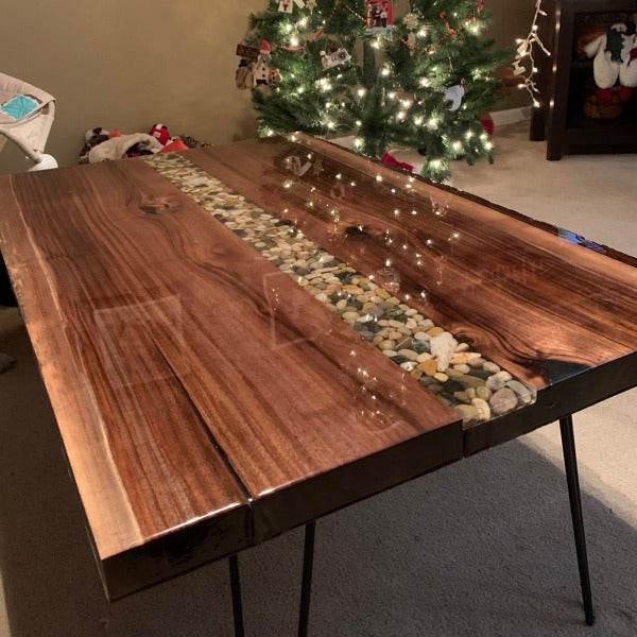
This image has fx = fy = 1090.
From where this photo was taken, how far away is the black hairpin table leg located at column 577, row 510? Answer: 10.6 ft
